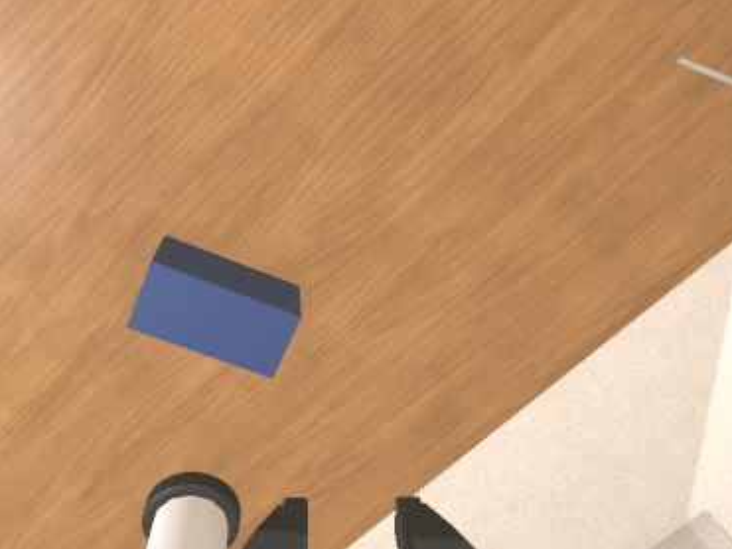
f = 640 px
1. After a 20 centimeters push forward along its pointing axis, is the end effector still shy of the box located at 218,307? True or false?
true
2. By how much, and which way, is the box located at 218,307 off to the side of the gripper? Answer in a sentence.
Relative to the jaws, the side-to-side position of the box located at 218,307 is 7.9 centimeters to the left.
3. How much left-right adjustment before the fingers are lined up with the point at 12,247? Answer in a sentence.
The left-right offset of the point at 12,247 with respect to the end effector is 24.7 centimeters to the left.
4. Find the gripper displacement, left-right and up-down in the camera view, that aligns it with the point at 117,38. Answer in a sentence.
In the wrist camera view, aligning the jaws with the point at 117,38 takes a move of 14.9 centimeters to the left and 13.1 centimeters up.
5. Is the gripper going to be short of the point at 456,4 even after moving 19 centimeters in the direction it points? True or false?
true
